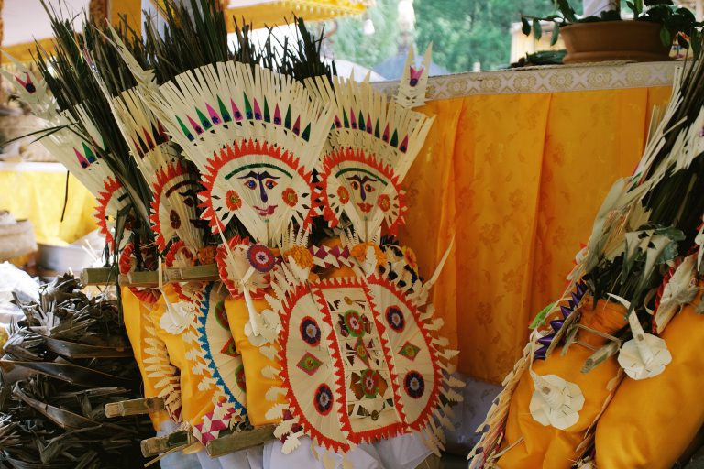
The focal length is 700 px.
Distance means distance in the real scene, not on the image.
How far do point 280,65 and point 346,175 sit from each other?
38 cm

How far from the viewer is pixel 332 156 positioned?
179 centimetres

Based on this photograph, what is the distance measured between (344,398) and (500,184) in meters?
0.75

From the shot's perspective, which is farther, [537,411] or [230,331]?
[230,331]

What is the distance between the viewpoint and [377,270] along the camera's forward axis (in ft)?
5.85

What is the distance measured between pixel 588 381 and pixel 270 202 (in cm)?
80

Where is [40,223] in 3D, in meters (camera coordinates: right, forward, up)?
(-1.73, 3.88, 0.06)

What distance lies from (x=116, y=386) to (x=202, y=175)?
0.70 m

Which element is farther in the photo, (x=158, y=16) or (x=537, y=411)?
(x=158, y=16)

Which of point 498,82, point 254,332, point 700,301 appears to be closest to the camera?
point 700,301

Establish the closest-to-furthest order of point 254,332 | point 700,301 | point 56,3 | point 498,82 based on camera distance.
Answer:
point 700,301 → point 254,332 → point 498,82 → point 56,3

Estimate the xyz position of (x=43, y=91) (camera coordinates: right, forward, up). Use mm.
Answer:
(-748, 1694, 348)

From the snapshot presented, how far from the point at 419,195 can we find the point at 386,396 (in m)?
0.65

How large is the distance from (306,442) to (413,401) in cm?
31

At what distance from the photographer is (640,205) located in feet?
4.34

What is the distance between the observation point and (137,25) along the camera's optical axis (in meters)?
2.40

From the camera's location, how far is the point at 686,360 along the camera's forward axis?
3.80 ft

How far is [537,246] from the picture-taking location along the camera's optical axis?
1931mm

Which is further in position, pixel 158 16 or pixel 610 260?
pixel 158 16

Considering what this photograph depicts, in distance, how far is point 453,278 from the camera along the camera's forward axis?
6.58 feet

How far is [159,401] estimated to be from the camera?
1.64 meters

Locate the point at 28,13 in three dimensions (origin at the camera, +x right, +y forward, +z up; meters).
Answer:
(-1.69, 3.65, 1.15)

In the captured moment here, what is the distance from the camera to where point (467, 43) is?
9281 millimetres
